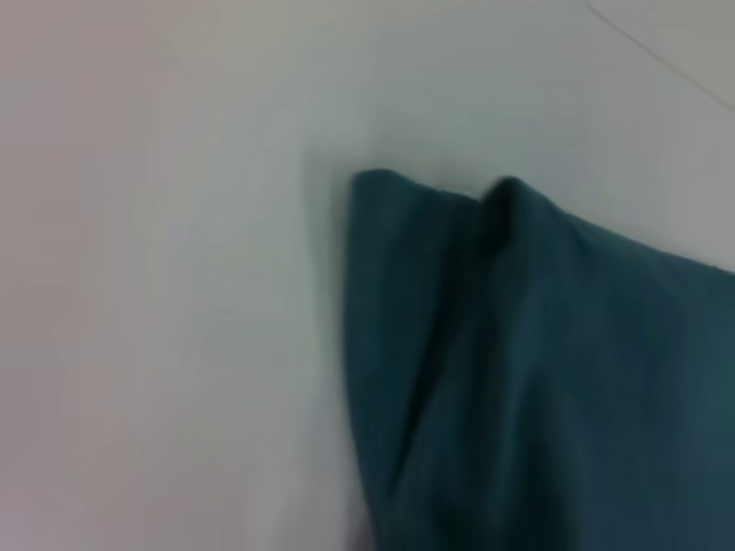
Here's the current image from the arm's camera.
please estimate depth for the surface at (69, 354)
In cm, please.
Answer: ~16.7 cm.
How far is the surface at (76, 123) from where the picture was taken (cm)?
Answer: ~18.2 cm.
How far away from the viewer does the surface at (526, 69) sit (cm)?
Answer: ~28.2 cm.
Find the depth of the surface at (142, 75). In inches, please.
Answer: ~7.7 in.
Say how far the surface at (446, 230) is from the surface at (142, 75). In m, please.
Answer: ~0.102 m.
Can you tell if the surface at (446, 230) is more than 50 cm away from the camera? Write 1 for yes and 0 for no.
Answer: 0
